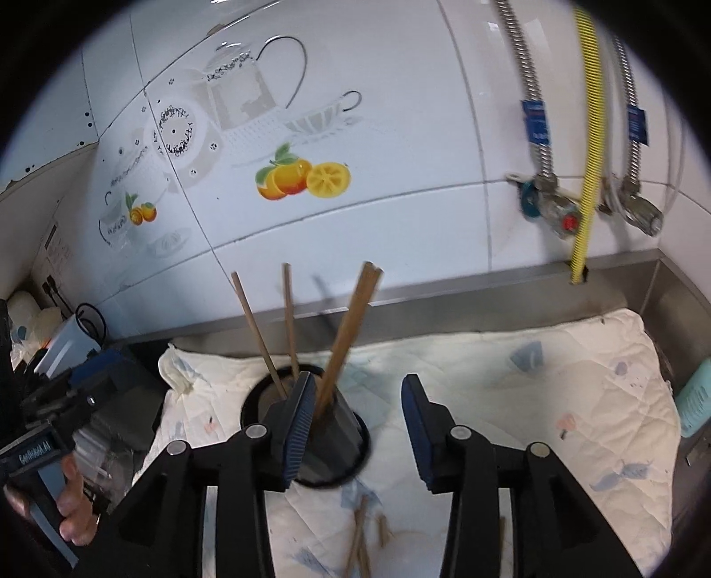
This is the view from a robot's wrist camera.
Please tell me the depth of the cloth at pixel (556, 400) as seen from the camera. Use inches. Reply in plain English. Answer: The cloth at pixel (556, 400) has a depth from the camera of 9.5 in.
Where in the image do you see any cup, and how far from the camera (in inches)? Answer: (342, 431), 9.0 in
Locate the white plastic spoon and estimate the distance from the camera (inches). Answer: The camera can't see the white plastic spoon from here.
